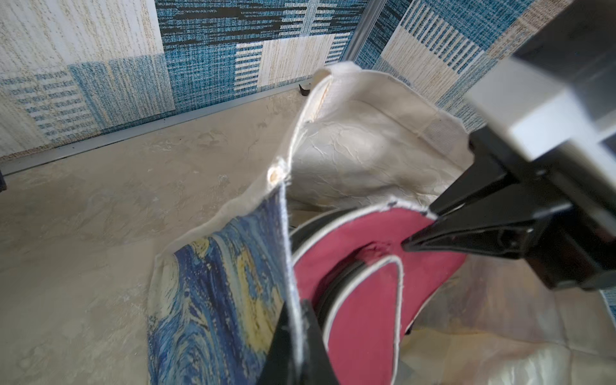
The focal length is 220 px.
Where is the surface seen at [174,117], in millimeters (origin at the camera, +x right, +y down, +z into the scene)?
(-254, -133, 444)

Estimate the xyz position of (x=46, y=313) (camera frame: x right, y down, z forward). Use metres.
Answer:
(-0.290, 0.138, 0.248)

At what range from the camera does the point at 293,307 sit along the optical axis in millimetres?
74

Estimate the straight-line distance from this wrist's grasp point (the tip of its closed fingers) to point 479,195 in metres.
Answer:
0.147

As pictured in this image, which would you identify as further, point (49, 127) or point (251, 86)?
point (251, 86)

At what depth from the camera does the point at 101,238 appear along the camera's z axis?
0.978 ft

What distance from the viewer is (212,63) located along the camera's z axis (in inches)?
17.15

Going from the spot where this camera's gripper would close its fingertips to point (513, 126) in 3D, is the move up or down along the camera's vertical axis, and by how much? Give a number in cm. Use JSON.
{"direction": "up", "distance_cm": 7.5}

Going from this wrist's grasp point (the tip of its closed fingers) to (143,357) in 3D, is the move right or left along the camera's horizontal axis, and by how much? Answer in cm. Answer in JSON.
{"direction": "left", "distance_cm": 18.3}

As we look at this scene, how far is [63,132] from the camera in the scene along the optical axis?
341mm

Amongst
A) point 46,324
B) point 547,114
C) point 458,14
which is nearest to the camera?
point 547,114

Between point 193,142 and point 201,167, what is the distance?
0.057m

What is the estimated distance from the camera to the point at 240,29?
42.3 cm

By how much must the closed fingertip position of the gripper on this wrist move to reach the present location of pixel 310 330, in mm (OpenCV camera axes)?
(4, -4, -21)

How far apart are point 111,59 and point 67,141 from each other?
0.152 m

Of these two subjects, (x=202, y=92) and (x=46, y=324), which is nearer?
(x=46, y=324)

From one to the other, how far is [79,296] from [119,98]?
0.943 feet

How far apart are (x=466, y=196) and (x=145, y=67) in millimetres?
467

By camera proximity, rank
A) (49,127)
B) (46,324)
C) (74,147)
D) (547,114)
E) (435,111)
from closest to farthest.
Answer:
(547,114) < (435,111) < (46,324) < (49,127) < (74,147)

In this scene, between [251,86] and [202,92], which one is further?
[251,86]

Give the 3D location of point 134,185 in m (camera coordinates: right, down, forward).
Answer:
(-0.260, -0.001, 0.344)

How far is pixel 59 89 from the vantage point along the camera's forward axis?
0.997ft

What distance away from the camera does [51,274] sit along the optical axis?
265 millimetres

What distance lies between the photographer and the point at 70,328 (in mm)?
248

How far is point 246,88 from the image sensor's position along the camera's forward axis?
544 mm

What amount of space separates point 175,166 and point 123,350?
24.9 cm

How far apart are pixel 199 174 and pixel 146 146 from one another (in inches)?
4.07
